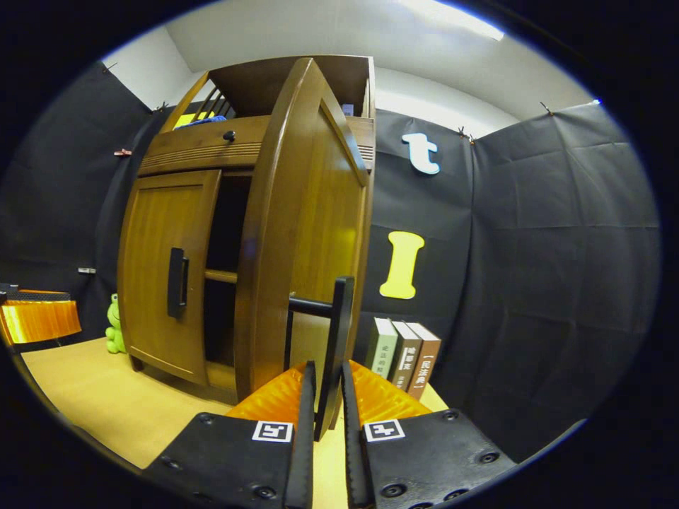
- Which lies at the greater depth: the spot at (476, 330) or the spot at (198, 189)?
- the spot at (476, 330)
- Estimate the camera's range to the spot at (394, 230). In cm, please.
- about 93 cm
- Determine whether the spot at (400, 121) is located at a distance greater than 180 cm from the camera. True or false?
- false
- Tell me the distance between the camera and the spot at (279, 394). In cm, please.
- about 9 cm
- In this image, is the spot at (250, 267) over 20 cm away from the camera? True or false?
- false
- From the spot at (198, 189), how far is the spot at (168, 244)? In cm, please.
- about 14 cm
- I'd like the distance from the camera to the spot at (168, 244). In cm, please.
- about 36 cm
